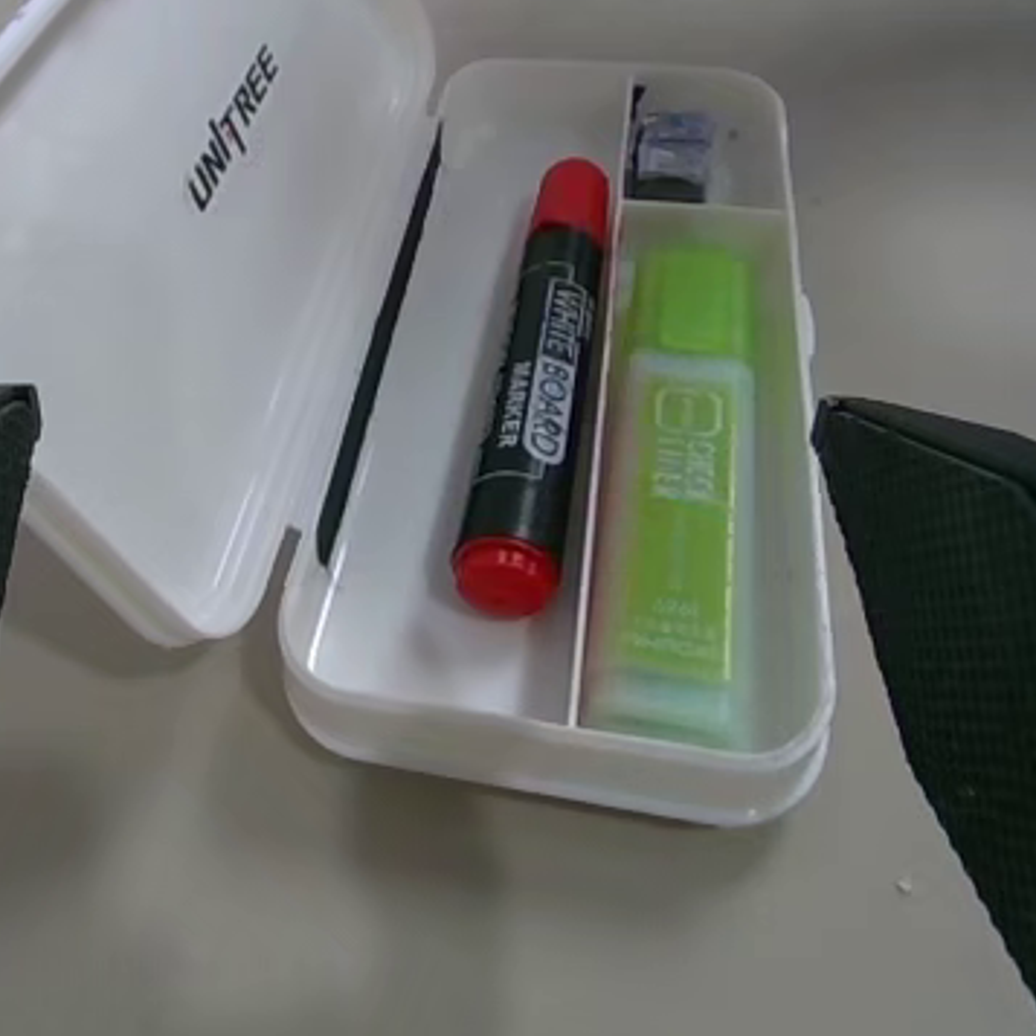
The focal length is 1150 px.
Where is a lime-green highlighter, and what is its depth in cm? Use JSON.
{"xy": [674, 587], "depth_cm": 18.8}
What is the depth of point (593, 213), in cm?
26.2
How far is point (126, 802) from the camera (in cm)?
18.8
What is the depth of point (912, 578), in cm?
8.7
